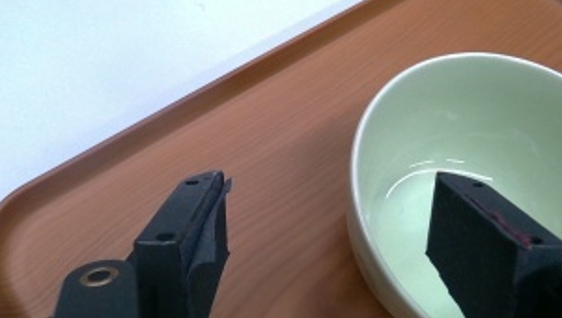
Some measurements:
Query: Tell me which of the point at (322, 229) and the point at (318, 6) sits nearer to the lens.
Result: The point at (322, 229)
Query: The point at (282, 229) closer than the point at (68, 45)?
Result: Yes
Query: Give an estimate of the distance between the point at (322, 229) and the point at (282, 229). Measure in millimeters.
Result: About 19 mm
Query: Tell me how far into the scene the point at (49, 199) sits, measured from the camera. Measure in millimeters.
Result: About 179 mm
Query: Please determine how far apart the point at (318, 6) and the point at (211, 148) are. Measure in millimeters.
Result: About 123 mm
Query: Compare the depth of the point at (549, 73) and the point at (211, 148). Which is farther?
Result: The point at (211, 148)
